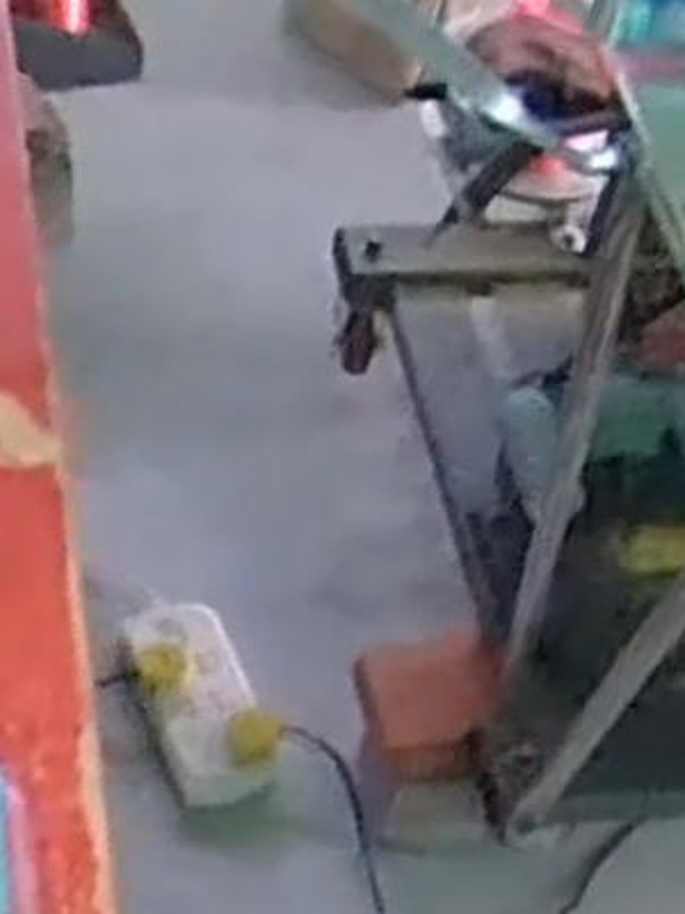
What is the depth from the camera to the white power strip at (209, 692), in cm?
161.6
